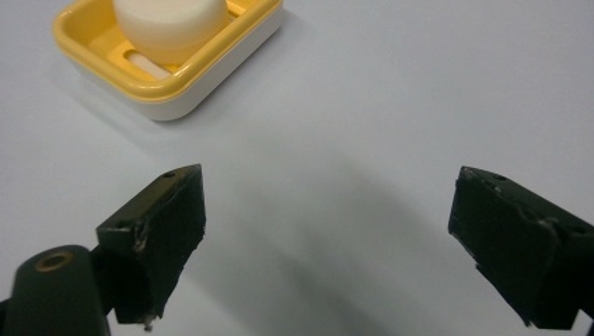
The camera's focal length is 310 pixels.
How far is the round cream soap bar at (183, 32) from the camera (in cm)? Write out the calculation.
Actual span ≈ 5.6 cm
Edge pixels: (122, 32), (219, 32)
Span in the image = 219 - 122 = 97 px
Distance = focal length × actual span / span in the image = 310 × 5.6 / 97 = 17.9 cm
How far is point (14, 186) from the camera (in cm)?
16.9
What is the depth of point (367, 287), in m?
0.159
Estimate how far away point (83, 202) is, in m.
0.168
